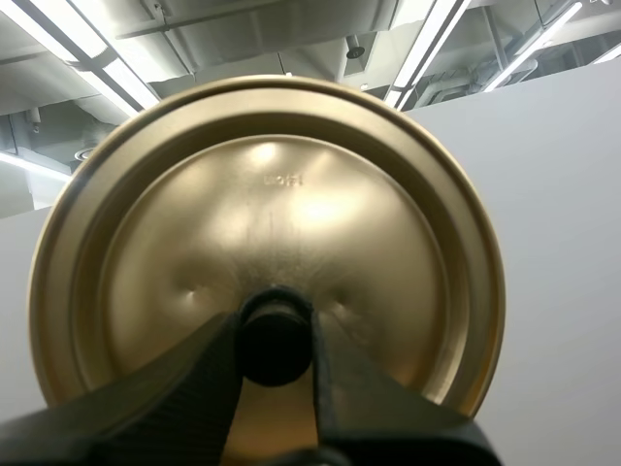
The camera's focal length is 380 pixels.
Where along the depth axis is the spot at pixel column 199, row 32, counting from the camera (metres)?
around 1.966 m
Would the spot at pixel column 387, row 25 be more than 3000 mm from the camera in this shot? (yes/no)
no
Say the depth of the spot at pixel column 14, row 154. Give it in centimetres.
around 278.3 cm
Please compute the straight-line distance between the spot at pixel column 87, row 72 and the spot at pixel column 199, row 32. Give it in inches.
around 23.2 in
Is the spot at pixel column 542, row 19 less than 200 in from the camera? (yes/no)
yes
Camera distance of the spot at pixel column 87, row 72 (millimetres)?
around 1843 mm
